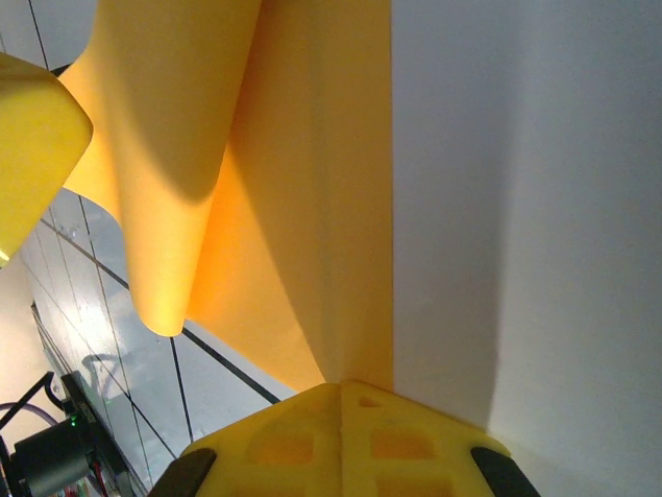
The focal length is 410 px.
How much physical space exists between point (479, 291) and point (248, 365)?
8.6cm

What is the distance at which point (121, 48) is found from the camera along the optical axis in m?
0.08

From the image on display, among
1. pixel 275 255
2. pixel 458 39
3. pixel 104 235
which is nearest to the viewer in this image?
pixel 458 39

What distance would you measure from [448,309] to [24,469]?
0.49 meters

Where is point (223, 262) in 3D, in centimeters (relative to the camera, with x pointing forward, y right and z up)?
(11.9, -3.1, -0.4)

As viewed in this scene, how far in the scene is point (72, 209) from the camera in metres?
0.25

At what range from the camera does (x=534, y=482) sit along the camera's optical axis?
6.4cm

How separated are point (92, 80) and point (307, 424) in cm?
8.6

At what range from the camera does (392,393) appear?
0.271 feet

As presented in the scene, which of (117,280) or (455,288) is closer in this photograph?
(455,288)

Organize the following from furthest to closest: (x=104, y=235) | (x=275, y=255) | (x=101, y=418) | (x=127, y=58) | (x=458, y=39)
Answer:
1. (x=101, y=418)
2. (x=104, y=235)
3. (x=275, y=255)
4. (x=127, y=58)
5. (x=458, y=39)

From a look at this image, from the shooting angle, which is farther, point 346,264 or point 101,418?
point 101,418

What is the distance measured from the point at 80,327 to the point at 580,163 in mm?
390

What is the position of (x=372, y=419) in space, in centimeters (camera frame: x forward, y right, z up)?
(7.2, 0.7, -3.0)

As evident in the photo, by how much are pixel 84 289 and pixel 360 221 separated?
0.28 metres

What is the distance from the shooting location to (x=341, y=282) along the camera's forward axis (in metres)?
0.09

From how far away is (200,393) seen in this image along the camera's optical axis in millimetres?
166

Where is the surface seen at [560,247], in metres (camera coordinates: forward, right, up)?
(0.052, 0.029, 0.000)

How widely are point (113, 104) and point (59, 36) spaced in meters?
0.13

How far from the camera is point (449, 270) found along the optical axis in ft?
0.21

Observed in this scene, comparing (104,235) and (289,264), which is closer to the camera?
(289,264)

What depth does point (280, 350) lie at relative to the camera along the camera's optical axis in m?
0.11

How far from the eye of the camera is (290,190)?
0.291ft
